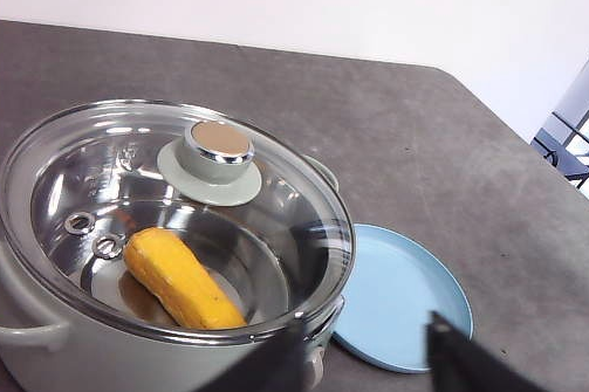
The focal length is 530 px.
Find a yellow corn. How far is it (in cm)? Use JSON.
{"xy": [161, 261], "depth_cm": 39.4}
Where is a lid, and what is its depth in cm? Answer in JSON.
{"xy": [278, 249], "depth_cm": 47.9}
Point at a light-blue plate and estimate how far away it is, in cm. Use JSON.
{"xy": [399, 282], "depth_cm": 61.0}
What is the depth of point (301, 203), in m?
0.461
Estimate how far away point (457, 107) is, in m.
1.100
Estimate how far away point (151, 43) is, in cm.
77.4
